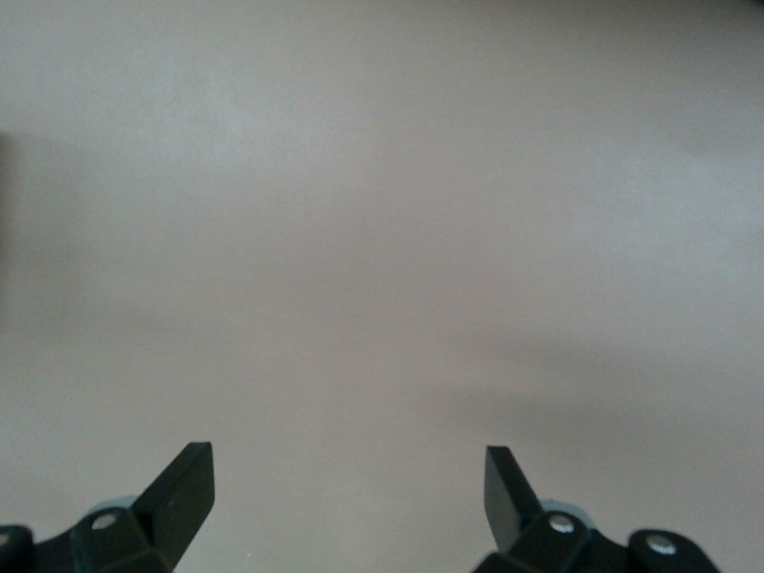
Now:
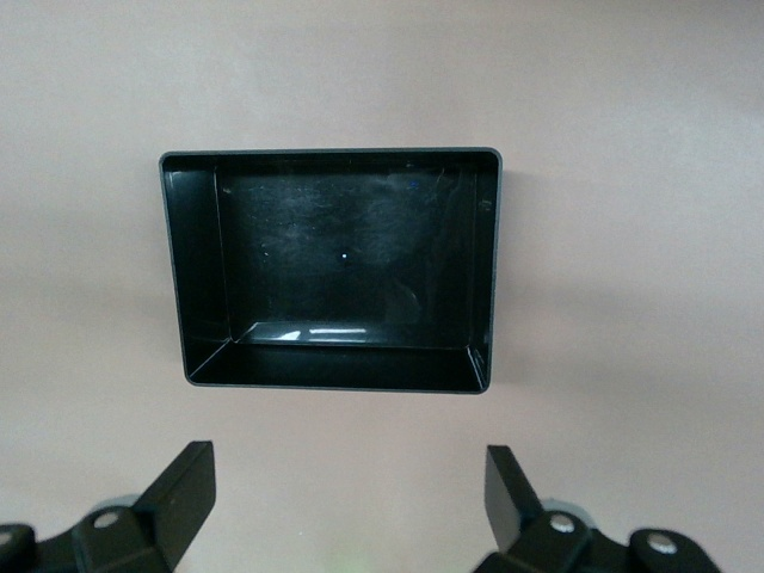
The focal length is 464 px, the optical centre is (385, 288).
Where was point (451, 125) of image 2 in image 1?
[419, 145]
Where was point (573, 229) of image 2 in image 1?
[533, 251]
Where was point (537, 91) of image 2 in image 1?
[501, 117]
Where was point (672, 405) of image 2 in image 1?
[627, 430]
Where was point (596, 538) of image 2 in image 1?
on the gripper
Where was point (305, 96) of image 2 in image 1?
[278, 109]
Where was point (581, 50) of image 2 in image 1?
[543, 82]
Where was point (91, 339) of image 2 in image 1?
[45, 339]
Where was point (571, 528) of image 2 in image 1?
on the gripper
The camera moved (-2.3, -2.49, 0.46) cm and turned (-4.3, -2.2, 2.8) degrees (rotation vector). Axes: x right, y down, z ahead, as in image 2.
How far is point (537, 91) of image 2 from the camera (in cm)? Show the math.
Match in image 1: (501, 117)
Lens distortion: small
With the camera's turn undone = (501, 117) rotated by (4.3, 2.2, -2.8) degrees = (514, 68)
Disparity in x = 514 - 537 = -23 px
Pixels from centre = 514 - 385 = 129 px
Depth = (focal length · move right - pixels from centre · move ahead) / disparity = (464 · (-2.3) - 129 · 0.46) / (-23) = (-1067.2 - 59.34) / (-23) = -1126.54 / (-23) = 49.0 cm
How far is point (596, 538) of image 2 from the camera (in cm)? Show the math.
Match in image 1: it moves with the camera, so can't triangulate
Estimated depth ≈ 10.3 cm
